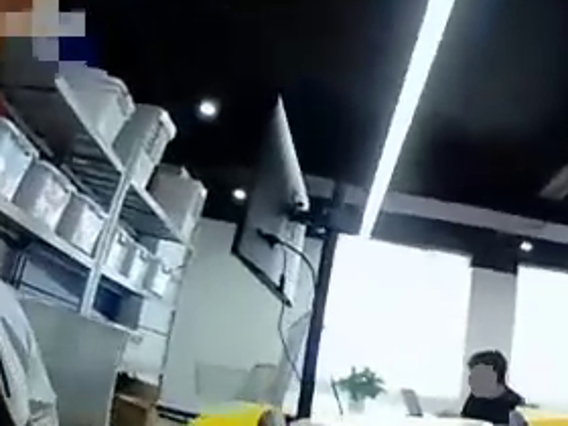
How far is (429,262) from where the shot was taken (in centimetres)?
467.7

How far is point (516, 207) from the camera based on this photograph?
12.234ft

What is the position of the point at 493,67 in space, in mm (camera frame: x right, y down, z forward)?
(1282, -939, 2364)

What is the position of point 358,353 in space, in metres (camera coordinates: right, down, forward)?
(0.718, 1.441, 4.175)

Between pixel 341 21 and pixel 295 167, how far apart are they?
1719 mm

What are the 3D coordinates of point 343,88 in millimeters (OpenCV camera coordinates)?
(402, -889, 2947)

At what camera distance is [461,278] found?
14.897ft

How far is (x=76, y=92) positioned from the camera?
192.3 cm

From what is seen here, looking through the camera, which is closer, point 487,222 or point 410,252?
point 487,222

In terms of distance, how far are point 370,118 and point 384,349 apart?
7.908 ft

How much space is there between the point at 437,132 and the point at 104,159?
7.793 feet

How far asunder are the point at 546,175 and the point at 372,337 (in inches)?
93.65

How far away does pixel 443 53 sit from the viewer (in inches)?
94.83

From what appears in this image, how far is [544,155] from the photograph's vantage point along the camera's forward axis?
9.560 ft

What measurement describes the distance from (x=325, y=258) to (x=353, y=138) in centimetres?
256.5

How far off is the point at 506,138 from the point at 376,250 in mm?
2198

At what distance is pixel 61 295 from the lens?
233.2cm

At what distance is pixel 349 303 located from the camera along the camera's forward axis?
444.2 centimetres

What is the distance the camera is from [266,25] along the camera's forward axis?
8.552 ft

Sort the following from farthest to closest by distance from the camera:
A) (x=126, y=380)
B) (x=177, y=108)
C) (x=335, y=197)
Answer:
(x=177, y=108)
(x=126, y=380)
(x=335, y=197)

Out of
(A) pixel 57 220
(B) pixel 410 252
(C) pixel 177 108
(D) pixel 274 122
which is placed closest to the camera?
(D) pixel 274 122

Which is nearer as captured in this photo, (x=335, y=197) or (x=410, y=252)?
(x=335, y=197)

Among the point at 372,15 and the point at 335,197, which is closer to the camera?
the point at 335,197
